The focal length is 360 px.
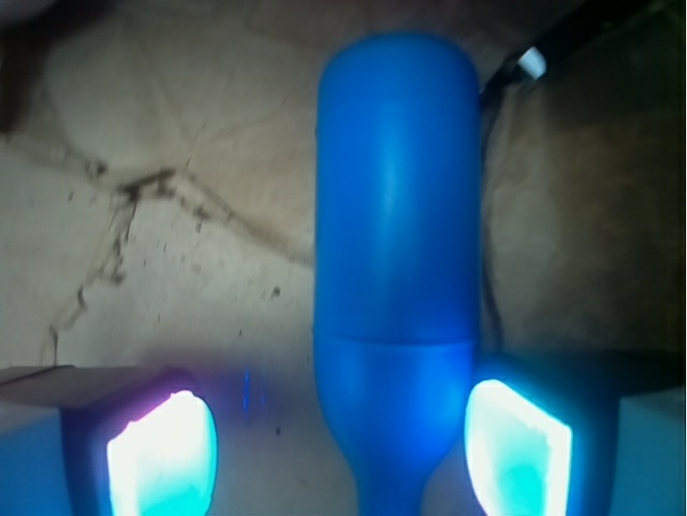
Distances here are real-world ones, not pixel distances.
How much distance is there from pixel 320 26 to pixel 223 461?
12.4 centimetres

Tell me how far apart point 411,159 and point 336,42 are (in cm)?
5.4

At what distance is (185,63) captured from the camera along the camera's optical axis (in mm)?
104

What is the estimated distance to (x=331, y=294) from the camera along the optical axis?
77 millimetres

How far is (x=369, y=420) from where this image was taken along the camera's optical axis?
2.80 inches

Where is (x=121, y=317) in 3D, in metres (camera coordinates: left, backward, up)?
(0.056, -0.095, -0.015)

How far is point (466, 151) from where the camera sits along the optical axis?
7.6cm

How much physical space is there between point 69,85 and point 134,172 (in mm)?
39

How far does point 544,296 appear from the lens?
9.2 cm

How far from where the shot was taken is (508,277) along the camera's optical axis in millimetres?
93

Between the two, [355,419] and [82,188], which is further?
[82,188]

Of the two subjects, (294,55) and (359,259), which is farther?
(294,55)

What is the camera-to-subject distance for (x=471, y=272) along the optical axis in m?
0.08

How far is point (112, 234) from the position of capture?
0.324ft

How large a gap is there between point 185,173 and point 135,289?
0.04 m

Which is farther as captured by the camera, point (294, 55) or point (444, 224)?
point (294, 55)

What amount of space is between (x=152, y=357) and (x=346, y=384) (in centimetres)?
5.5

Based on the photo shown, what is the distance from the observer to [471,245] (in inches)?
2.99

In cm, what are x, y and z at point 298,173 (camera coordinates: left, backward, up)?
(0.8, -9.9, 2.5)

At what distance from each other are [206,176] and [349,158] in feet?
0.15

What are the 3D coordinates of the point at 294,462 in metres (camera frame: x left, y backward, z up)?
(0.008, -0.089, -0.051)
